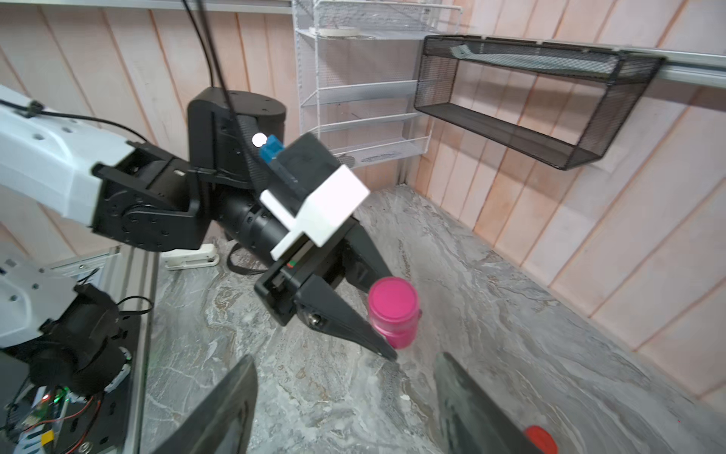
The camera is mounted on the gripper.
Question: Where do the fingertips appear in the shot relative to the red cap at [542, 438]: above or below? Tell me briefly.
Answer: In the shot, the fingertips are above the red cap at [542, 438].

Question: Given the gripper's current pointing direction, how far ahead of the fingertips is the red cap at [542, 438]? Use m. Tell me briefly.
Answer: That'd be 0.104 m.

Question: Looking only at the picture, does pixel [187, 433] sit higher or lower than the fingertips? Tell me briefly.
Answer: In the picture, pixel [187, 433] appears lower than the fingertips.

